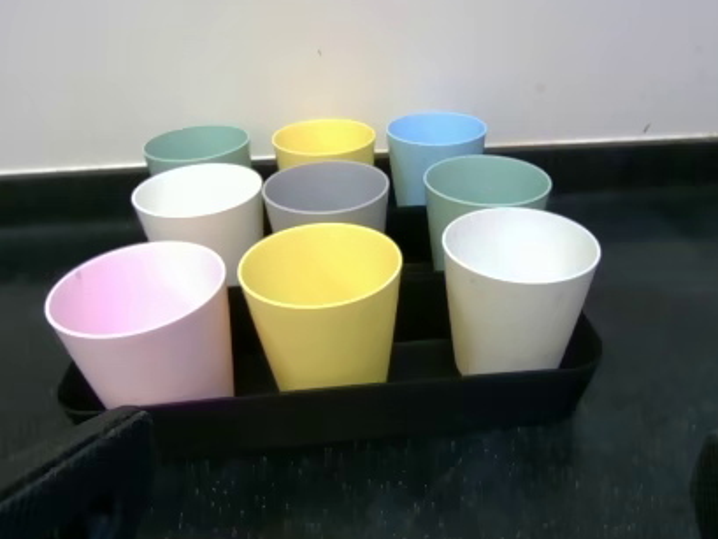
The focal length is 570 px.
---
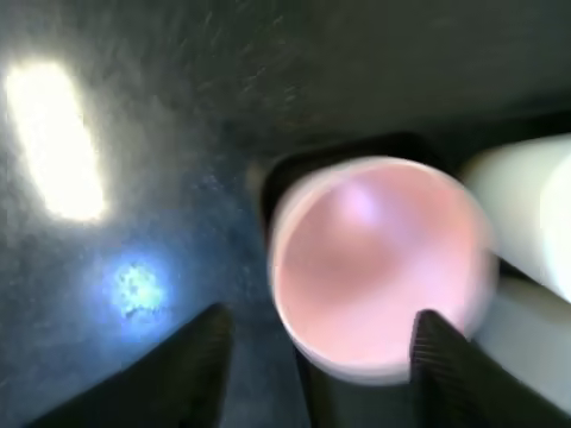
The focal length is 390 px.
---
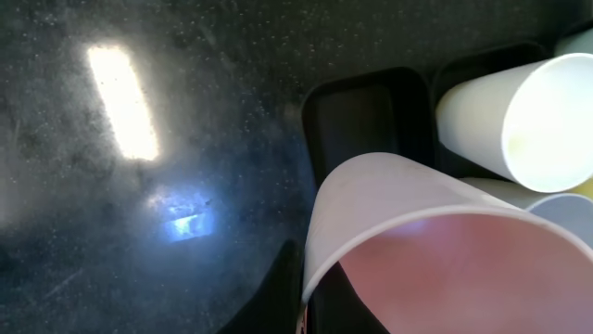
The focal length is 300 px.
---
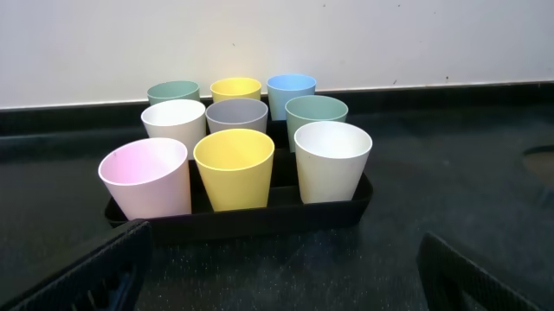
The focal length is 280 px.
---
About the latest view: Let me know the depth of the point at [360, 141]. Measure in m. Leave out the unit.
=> 0.283
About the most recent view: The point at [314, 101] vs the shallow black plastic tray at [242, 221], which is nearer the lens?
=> shallow black plastic tray at [242, 221]
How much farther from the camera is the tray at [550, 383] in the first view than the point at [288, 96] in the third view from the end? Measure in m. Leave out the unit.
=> 0.043
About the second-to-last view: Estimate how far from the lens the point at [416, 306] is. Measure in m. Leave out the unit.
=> 0.125
